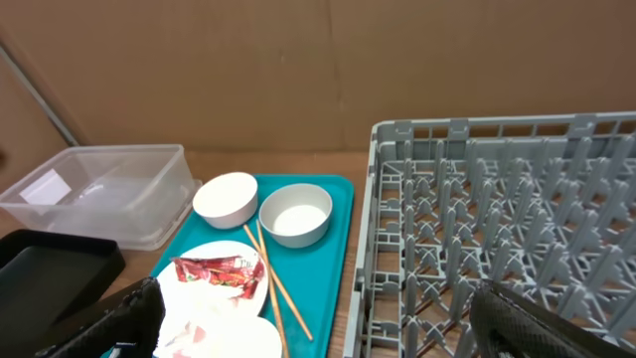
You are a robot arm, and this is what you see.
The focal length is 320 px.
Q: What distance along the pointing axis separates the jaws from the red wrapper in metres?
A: Around 0.289 meters to go.
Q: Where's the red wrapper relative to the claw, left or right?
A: The red wrapper? left.
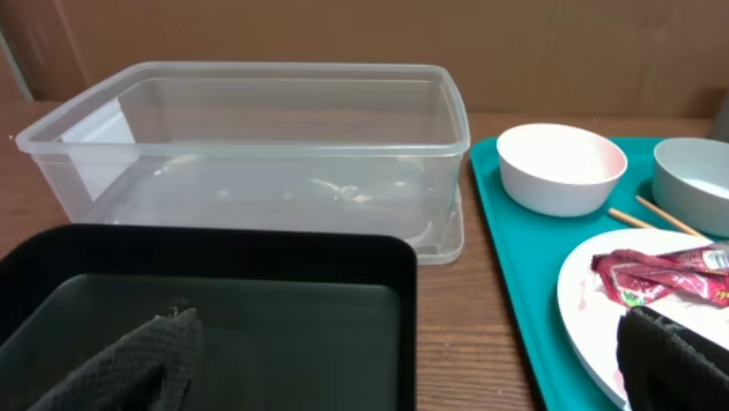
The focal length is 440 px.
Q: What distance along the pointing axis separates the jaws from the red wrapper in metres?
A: Around 0.167 meters to go.
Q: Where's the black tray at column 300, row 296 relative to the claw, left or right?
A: The black tray? left.
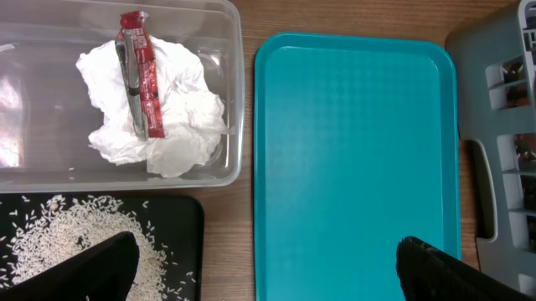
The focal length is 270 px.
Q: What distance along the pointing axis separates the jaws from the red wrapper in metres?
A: Around 0.200 meters to go.
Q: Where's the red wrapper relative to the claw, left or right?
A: The red wrapper? left.
